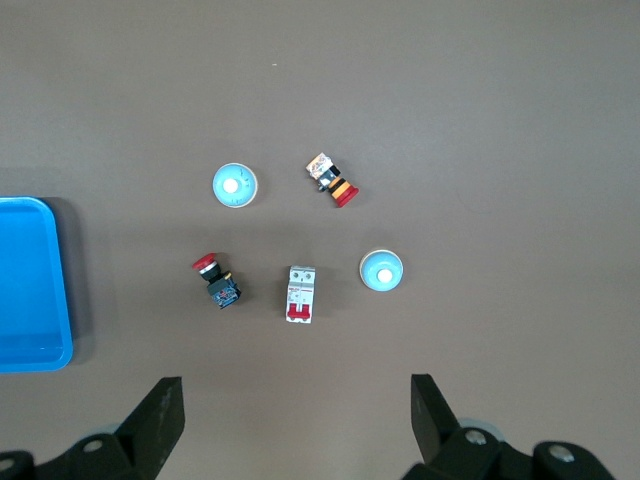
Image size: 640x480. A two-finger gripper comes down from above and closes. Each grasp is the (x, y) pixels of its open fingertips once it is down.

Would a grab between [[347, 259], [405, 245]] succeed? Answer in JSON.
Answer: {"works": false, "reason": "slips"}

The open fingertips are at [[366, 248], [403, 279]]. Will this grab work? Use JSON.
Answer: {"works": true}

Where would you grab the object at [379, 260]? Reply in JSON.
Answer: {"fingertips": [[358, 284], [403, 253]]}

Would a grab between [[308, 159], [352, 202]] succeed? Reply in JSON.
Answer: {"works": true}

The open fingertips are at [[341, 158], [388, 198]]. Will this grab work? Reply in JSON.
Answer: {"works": false, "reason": "misses"}

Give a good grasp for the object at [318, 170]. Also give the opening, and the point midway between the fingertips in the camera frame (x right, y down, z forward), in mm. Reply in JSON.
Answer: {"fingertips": [[315, 195], [345, 167]], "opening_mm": 58, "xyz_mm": [12, -87, 560]}

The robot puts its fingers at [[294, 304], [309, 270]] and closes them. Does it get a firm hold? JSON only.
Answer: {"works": false, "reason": "finger_hits_object"}

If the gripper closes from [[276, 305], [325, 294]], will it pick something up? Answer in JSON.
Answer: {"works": true}

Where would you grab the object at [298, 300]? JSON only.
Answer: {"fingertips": [[282, 288], [320, 291]]}

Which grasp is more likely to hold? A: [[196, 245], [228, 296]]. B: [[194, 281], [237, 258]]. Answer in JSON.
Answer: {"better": "B", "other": "finger_hits_object"}

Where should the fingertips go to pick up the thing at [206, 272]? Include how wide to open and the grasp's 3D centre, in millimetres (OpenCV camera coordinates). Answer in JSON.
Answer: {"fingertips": [[204, 286], [237, 268]], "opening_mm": 58, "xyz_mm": [-152, 54, 580]}

